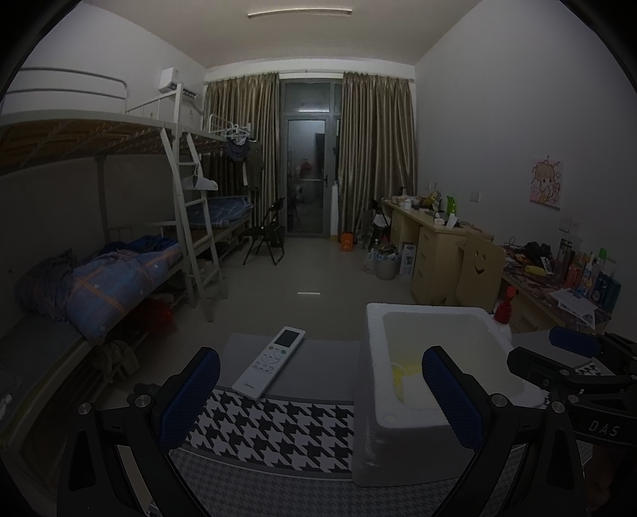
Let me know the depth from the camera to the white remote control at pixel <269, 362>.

1.3 feet.

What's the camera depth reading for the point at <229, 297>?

6.8 feet.

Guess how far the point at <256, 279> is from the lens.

8.0 feet.

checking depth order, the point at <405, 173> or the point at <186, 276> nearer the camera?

The point at <186, 276>.

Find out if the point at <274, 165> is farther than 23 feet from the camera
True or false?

False.

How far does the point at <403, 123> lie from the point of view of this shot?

9.8 feet.

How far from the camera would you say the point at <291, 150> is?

11.1 feet.

